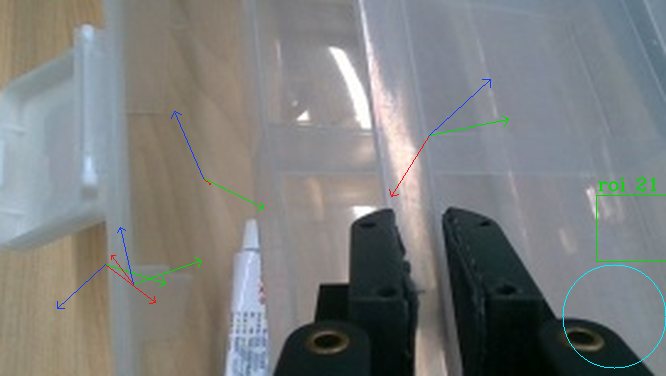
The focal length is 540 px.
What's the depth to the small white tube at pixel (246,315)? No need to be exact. 10 inches
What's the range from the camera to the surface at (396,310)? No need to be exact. 3 inches
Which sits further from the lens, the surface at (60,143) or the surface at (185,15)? the surface at (185,15)
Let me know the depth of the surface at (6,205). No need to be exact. 8 inches
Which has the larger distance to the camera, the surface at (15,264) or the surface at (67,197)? the surface at (15,264)
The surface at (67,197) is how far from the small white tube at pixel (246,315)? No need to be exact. 4 inches
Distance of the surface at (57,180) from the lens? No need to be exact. 7 inches
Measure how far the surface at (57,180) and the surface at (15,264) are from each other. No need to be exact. 3 inches
